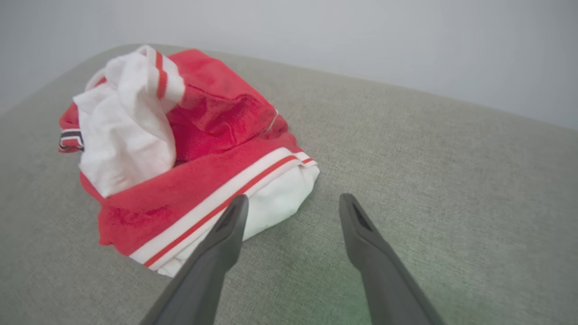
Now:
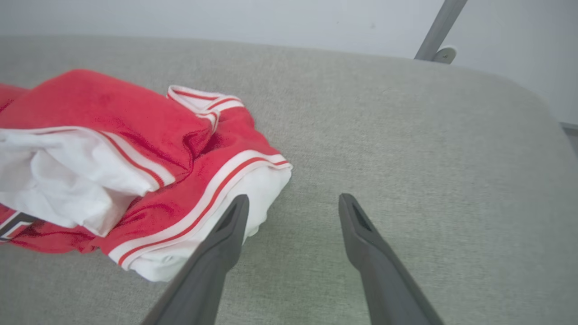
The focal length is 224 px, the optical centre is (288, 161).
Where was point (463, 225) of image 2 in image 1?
out of view
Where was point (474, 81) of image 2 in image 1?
out of view
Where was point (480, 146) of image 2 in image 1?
out of view
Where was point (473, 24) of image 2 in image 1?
out of view
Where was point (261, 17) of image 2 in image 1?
[444, 81]
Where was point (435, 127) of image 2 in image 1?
out of view
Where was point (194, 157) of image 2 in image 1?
moved
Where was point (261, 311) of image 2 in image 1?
out of view
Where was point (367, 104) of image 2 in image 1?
out of view
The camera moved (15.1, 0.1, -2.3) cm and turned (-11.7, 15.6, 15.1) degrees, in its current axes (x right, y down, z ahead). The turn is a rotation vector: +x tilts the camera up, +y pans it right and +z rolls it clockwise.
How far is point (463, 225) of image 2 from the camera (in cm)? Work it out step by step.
In image 1: out of view, so can't triangulate
Depth by eye ≈ 18.3 cm
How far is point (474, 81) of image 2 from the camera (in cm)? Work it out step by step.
In image 1: out of view, so can't triangulate
Depth by eye ≈ 27.6 cm
